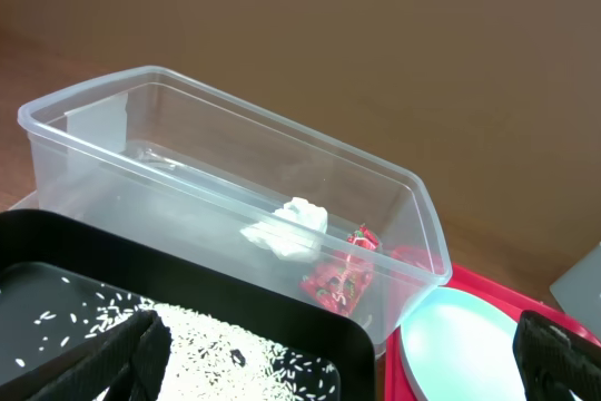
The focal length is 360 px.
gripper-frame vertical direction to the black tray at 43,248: down
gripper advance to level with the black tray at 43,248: 142 millimetres
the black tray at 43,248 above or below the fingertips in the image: above
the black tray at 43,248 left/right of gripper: left
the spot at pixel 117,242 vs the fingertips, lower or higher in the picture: higher
